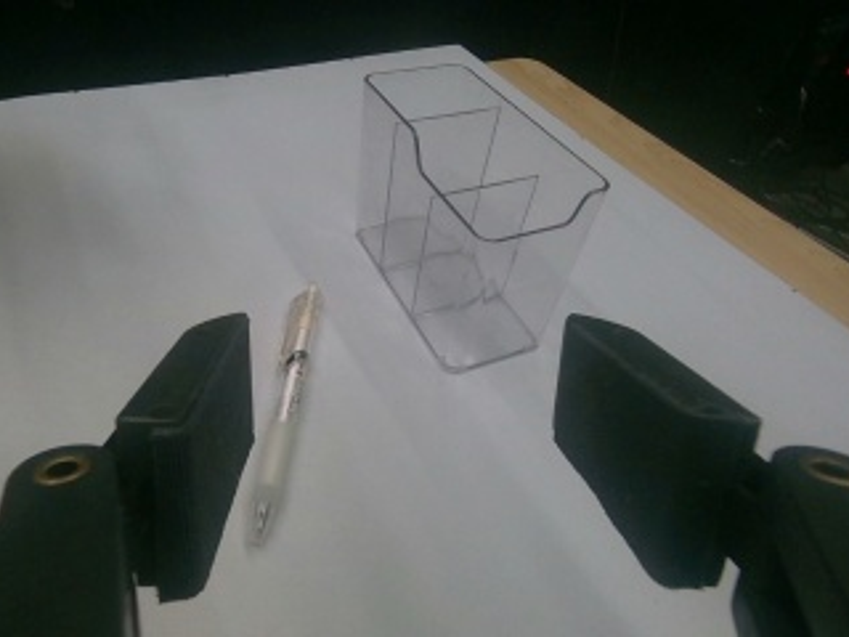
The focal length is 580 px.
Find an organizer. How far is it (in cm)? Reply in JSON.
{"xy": [481, 192], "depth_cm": 27.2}
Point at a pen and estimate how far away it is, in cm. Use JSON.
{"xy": [274, 465], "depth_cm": 25.3}
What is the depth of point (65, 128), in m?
0.441
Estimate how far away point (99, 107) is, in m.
0.465
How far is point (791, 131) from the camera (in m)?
1.645
